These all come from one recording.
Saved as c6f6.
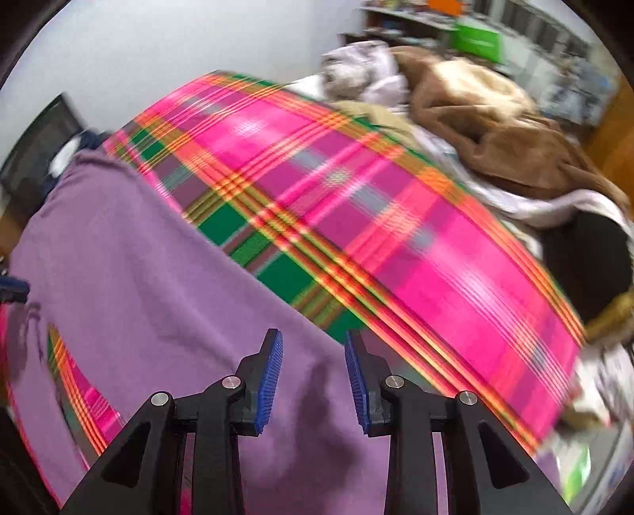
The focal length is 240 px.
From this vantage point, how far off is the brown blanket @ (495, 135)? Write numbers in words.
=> Five hundred sixteen millimetres
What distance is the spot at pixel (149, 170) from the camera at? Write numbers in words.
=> Two hundred twenty-nine millimetres
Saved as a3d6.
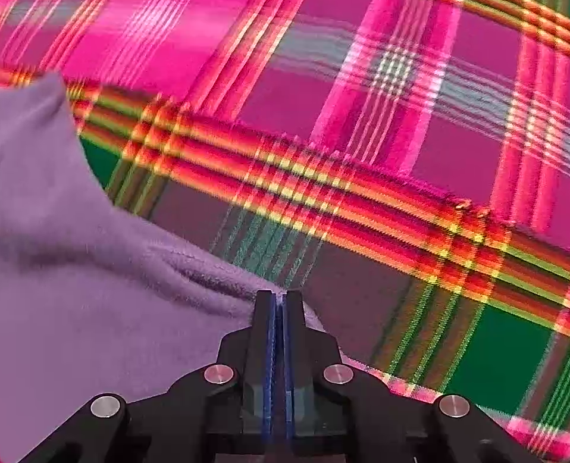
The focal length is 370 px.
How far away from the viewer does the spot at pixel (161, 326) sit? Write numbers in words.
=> One hundred twenty millimetres
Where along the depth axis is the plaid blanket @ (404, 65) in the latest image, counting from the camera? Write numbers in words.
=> One hundred twenty-four millimetres
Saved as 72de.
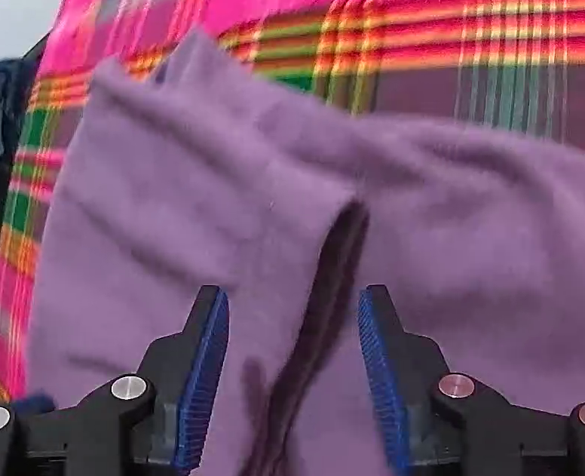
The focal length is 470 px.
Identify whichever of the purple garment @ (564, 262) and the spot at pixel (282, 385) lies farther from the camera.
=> The spot at pixel (282, 385)
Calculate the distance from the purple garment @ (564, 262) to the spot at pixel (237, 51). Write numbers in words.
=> One hundred eighty millimetres
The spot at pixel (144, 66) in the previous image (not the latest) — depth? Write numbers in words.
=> One hundred forty-eight millimetres
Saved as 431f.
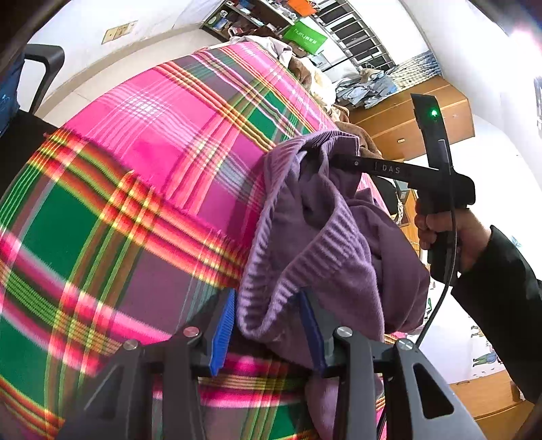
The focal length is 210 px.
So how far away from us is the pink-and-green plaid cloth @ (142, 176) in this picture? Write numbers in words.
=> Ninety-six millimetres
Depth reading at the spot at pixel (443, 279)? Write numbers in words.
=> One hundred seventy-nine millimetres
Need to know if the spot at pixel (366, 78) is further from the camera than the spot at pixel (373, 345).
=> Yes
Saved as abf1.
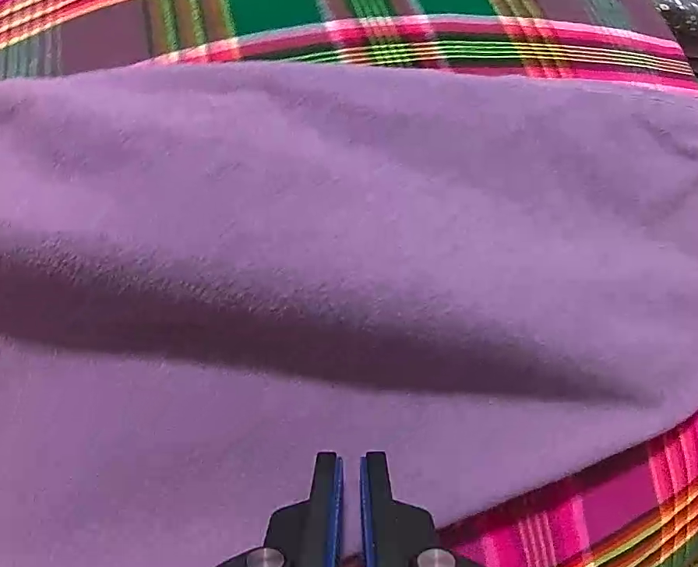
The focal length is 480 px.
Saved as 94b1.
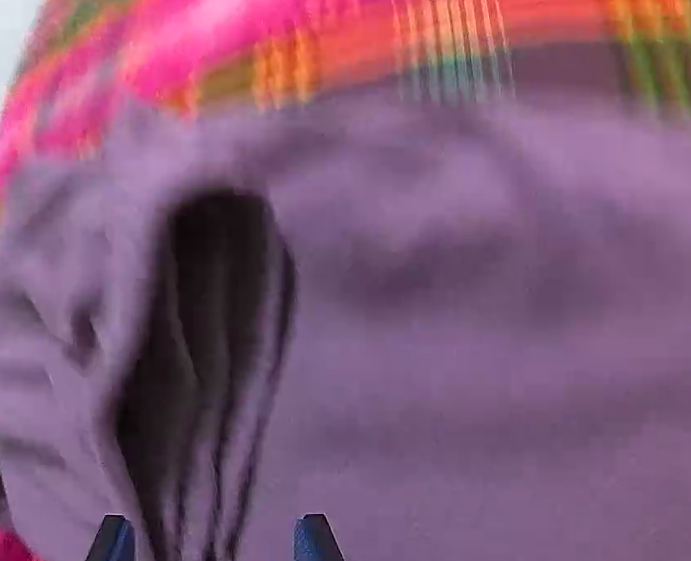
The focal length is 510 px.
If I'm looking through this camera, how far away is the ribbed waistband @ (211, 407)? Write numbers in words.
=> One hundred fifty-two millimetres
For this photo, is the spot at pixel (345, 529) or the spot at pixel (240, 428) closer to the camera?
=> The spot at pixel (345, 529)
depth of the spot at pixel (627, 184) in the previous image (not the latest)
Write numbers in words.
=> One hundred sixty-four millimetres
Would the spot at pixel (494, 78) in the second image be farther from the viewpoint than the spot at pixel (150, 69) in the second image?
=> No
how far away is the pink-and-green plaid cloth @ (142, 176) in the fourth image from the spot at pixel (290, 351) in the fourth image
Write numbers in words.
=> One hundred thirty-eight millimetres
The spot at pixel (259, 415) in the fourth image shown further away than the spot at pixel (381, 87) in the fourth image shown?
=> No
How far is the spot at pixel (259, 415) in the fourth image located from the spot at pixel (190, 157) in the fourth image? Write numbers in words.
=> One hundred eighty-two millimetres
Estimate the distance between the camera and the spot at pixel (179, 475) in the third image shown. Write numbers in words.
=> Seventy-one millimetres
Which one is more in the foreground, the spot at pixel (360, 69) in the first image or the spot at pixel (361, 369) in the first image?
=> The spot at pixel (361, 369) in the first image
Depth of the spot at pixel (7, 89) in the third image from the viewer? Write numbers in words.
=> Seven hundred one millimetres
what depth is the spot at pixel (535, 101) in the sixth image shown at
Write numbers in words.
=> One hundred twenty-nine millimetres
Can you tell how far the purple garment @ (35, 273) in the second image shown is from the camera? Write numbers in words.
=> One hundred thirty-one millimetres
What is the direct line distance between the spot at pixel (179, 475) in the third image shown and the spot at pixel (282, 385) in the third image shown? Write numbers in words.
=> Ninety-one millimetres
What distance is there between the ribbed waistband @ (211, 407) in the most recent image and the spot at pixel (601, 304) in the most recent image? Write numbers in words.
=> One hundred eighteen millimetres
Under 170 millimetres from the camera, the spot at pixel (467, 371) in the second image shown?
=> Yes
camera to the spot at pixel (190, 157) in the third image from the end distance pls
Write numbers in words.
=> One hundred twenty-two millimetres
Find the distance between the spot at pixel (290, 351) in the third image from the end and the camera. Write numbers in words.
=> One hundred nineteen millimetres
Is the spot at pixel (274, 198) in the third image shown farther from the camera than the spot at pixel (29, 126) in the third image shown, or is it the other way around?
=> The spot at pixel (29, 126) in the third image shown
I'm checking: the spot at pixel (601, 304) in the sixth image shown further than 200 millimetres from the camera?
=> No
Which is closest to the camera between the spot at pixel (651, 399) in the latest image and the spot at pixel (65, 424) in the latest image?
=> The spot at pixel (651, 399) in the latest image
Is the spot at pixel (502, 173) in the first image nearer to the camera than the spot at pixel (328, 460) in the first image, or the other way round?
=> The spot at pixel (328, 460) in the first image
